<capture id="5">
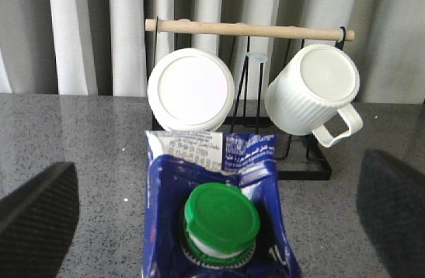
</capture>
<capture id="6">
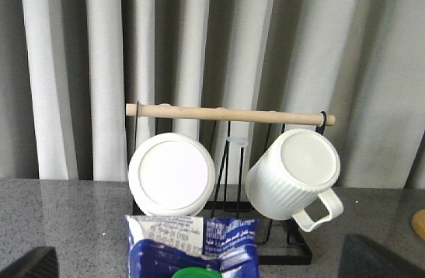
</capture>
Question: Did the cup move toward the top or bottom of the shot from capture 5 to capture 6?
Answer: bottom

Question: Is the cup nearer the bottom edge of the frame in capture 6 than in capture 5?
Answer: yes

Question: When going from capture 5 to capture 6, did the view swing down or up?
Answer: up

